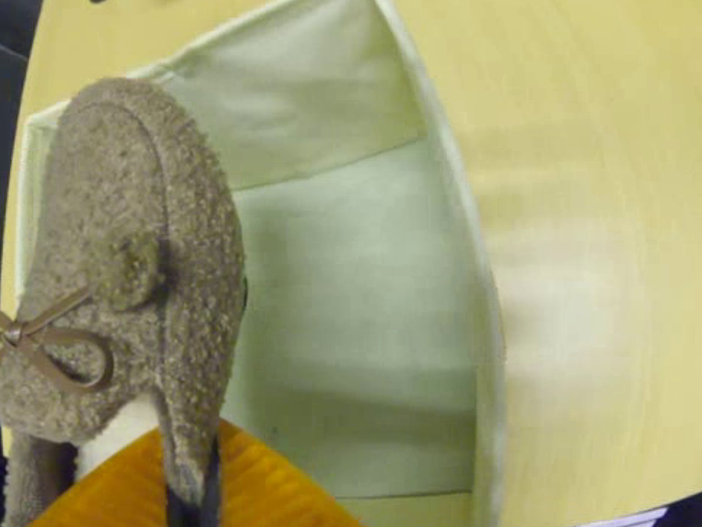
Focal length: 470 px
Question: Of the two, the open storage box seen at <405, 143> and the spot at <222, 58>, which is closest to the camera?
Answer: The spot at <222, 58>

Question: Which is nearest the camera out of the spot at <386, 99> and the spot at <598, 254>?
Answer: The spot at <386, 99>

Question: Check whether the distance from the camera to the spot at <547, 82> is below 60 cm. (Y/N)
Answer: Y

